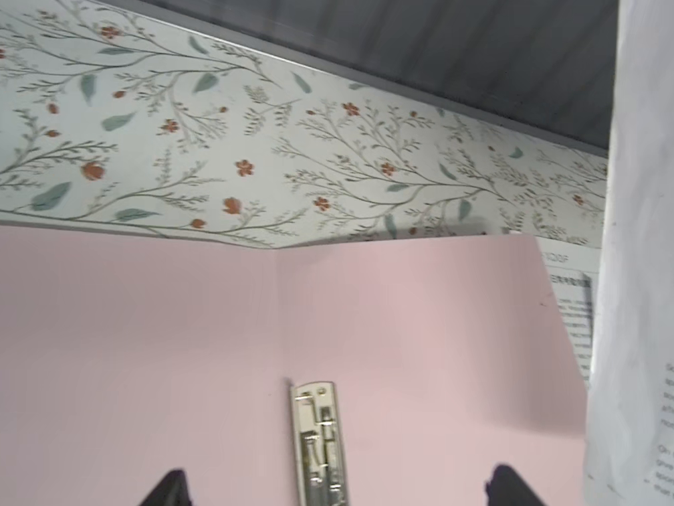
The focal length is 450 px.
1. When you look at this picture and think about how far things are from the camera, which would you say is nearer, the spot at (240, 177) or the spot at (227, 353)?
spot at (227, 353)
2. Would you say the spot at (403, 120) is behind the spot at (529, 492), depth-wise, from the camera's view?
yes
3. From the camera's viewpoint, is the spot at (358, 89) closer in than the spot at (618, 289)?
no
